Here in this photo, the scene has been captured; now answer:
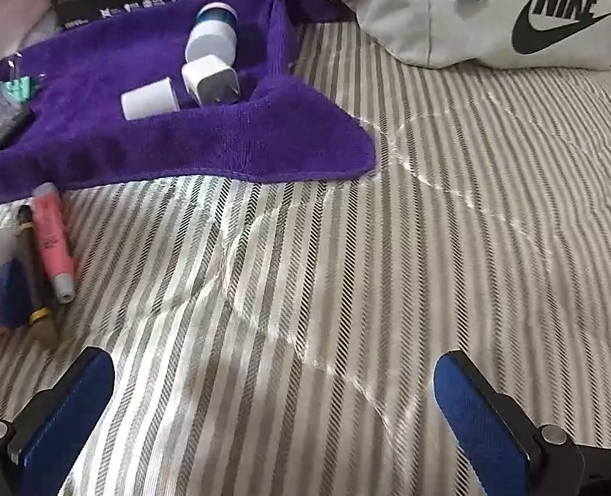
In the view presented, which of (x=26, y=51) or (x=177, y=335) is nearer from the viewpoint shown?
(x=177, y=335)

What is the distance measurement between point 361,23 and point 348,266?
0.213m

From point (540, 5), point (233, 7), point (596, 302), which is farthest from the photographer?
point (233, 7)

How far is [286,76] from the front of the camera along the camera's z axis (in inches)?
6.85

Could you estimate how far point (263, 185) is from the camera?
18.5cm

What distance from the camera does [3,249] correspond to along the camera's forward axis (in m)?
0.154

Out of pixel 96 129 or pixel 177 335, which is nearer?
pixel 177 335

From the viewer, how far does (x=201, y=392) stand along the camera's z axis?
0.130 meters

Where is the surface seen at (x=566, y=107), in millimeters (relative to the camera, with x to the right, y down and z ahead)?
(203, -106, 225)

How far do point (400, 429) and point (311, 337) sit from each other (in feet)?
0.159

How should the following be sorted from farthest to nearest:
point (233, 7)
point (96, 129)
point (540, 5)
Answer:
point (233, 7), point (540, 5), point (96, 129)

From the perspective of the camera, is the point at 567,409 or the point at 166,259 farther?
the point at 166,259

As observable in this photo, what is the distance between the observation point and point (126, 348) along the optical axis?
0.140 m

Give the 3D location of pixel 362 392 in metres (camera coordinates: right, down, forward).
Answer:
(0.021, 0.052, 0.129)

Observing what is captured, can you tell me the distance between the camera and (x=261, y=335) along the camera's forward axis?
14.3 cm

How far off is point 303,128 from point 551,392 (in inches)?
6.38

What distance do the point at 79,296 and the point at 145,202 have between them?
60 mm

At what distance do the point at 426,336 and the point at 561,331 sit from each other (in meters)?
0.066

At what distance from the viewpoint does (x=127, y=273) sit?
0.530ft

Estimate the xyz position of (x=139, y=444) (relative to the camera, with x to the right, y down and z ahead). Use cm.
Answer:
(-6.1, 7.4, 11.7)

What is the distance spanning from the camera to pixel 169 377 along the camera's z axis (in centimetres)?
13.3

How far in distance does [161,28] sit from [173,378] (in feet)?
1.028

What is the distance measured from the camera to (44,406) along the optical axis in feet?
0.219
